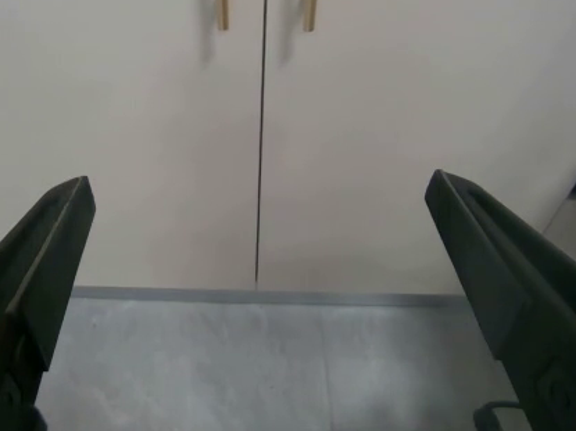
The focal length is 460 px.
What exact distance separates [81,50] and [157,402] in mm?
535

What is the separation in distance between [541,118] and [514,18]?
12.9cm

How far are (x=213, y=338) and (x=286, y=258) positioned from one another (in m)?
0.23

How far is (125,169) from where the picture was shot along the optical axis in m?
0.54

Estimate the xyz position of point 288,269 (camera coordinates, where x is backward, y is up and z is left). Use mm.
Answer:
(-697, -82, 4)

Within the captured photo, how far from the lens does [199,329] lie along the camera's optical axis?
794mm

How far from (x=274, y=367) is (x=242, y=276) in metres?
0.18

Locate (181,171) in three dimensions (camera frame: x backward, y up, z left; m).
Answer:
(-0.551, 0.055, 0.135)

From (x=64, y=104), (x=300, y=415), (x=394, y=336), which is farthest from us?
(x=394, y=336)

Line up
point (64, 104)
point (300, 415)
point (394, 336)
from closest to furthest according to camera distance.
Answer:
point (64, 104)
point (300, 415)
point (394, 336)

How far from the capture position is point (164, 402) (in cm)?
69.9

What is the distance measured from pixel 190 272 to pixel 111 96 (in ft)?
1.02

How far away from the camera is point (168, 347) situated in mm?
764

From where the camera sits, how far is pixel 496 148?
0.55 m

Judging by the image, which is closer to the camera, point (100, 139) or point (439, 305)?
point (100, 139)

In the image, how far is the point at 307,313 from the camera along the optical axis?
0.84 meters

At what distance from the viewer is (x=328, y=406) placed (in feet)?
2.38

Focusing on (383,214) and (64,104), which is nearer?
(64,104)

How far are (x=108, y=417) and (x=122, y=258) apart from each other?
0.25 meters

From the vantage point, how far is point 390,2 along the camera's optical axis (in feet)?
1.40

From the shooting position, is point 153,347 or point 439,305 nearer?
point 153,347

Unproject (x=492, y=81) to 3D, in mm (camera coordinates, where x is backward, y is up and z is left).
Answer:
(-491, 138, -206)

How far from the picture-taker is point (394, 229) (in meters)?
0.64
